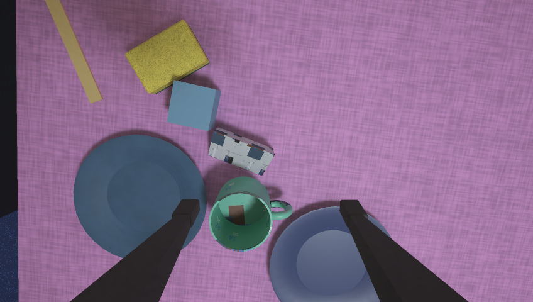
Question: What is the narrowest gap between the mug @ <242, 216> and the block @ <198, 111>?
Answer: 7.6 cm

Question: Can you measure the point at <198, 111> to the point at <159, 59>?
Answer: 8.3 cm

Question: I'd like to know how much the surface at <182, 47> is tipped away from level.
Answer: 0 deg

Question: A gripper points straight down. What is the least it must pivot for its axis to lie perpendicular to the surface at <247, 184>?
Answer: 90 deg

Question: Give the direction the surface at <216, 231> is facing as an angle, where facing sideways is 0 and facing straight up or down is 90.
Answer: 1 deg

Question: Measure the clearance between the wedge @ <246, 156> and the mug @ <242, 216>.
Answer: 0.8 cm

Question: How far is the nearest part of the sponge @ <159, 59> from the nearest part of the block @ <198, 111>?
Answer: 0.5 cm

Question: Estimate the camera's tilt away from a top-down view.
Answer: 10 deg

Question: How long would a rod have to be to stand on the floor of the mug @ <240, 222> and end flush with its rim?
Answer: 7.2 cm

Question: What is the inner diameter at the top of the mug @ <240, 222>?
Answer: 7.2 cm

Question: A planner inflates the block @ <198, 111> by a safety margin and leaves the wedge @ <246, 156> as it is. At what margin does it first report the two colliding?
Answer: 0.6 cm

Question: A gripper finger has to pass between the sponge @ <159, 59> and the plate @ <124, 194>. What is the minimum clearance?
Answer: 5.5 cm

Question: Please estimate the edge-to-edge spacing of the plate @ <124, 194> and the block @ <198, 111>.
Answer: 3.1 cm

